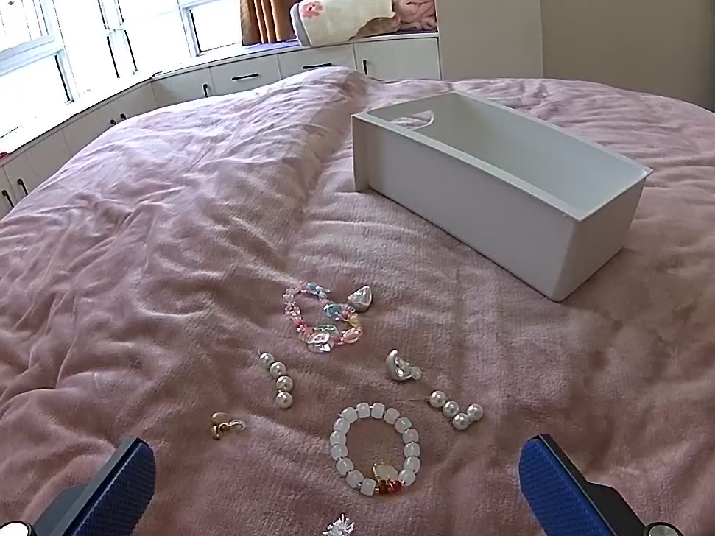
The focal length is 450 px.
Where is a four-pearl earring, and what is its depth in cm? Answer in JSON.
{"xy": [277, 369], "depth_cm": 33.4}
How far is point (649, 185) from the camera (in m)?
0.514
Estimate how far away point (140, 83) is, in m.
1.942
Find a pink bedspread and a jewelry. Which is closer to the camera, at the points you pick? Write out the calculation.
Pink bedspread: at (114, 309), depth ≈ 41.7 cm
Jewelry: at (388, 479), depth ≈ 26.9 cm
Comparison: 26.9 < 41.7
Closer to the camera: jewelry
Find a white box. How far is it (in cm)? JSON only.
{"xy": [535, 196], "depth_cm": 33.4}
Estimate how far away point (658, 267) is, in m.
0.397
